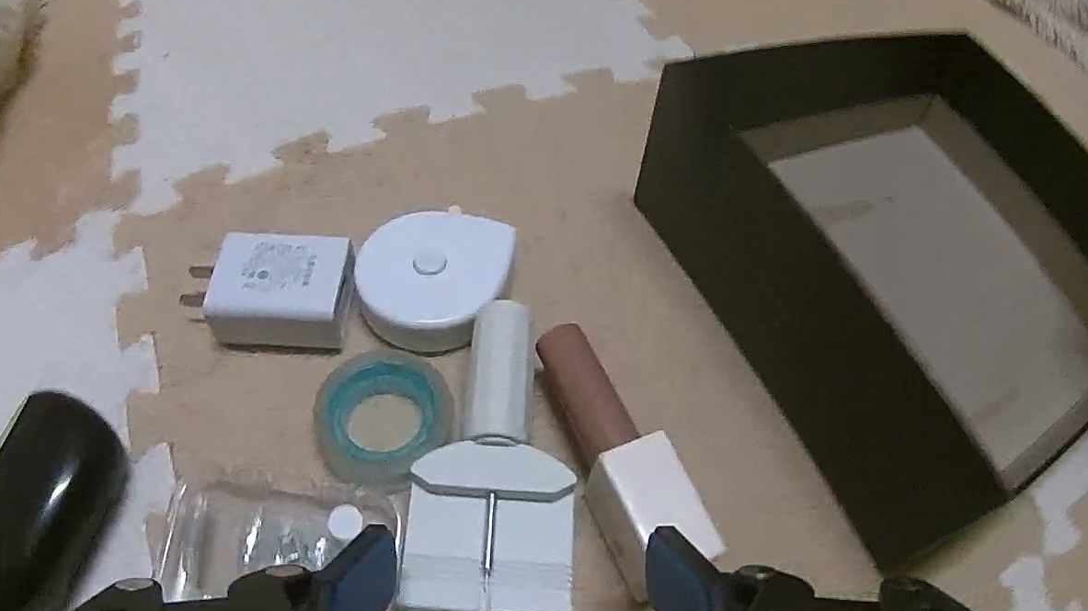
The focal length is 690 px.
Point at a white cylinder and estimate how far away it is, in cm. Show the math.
Position in the image: (498, 378)
Edge pixels: (468, 367), (533, 373)
Size in the image = sqrt((533 - 468)^2 + (373 - 367)^2) = 65 px
Physical size: about 1.9 cm
Distance from the camera = focal length * physical size / size in the image = 690 * 1.9 / 65 = 20.2 cm
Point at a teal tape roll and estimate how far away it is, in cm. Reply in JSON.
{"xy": [382, 414], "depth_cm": 21.5}
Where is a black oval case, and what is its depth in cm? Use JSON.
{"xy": [37, 506], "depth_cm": 16.6}
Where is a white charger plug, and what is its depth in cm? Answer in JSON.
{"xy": [276, 290], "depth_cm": 21.4}
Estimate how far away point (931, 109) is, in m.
0.30
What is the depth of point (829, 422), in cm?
20.2
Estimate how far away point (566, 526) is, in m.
0.19
